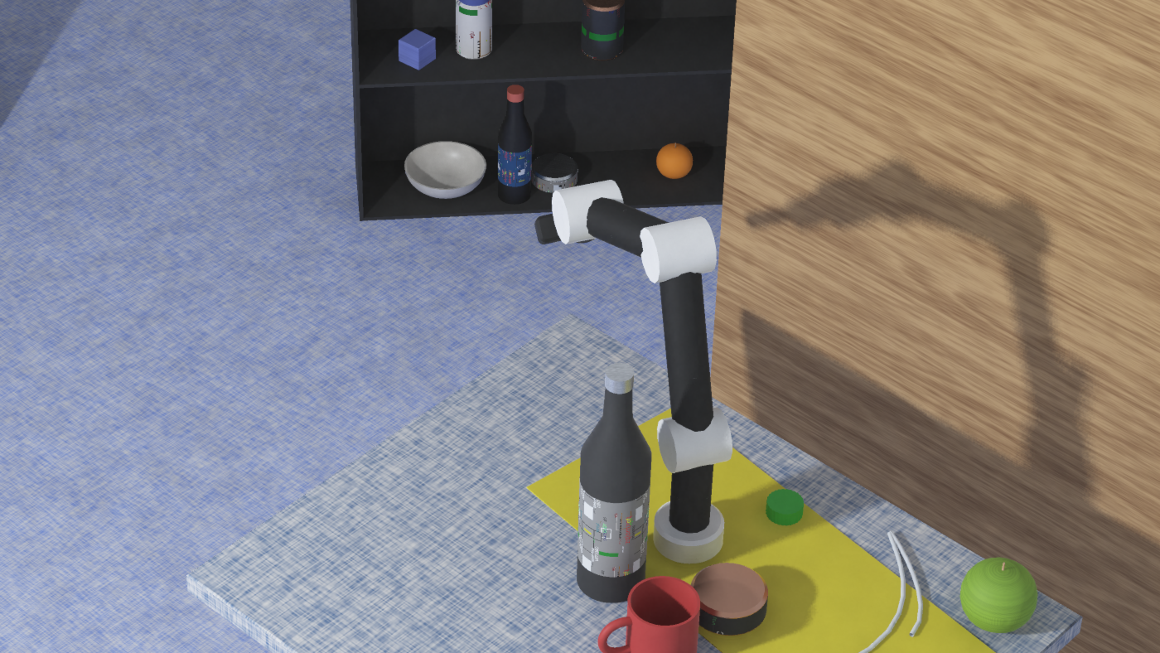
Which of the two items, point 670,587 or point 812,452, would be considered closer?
point 670,587

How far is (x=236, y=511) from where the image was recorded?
179.95 inches

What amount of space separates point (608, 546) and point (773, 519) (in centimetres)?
24.6

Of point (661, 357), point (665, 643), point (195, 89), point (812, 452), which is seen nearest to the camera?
point (665, 643)

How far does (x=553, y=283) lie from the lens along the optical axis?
5.03 meters

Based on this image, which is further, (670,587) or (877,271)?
(877,271)

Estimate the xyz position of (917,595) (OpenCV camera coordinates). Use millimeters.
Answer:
(372, 296, 3175)

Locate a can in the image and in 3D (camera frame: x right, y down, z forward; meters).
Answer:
(731,598), at (0.164, 0.295, 3.121)

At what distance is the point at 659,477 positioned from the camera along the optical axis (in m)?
3.32

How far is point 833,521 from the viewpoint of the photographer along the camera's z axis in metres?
3.27

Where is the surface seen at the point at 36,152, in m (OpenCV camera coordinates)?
(-1.000, -0.319, 5.294)

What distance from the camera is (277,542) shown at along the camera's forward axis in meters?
3.22

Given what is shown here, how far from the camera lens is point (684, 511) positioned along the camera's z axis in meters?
3.18

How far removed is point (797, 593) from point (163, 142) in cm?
246.0

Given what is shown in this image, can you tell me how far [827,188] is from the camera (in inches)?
141.04

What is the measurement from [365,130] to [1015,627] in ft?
7.86

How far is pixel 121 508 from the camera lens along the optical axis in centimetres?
457.0

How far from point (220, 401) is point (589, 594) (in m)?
1.73
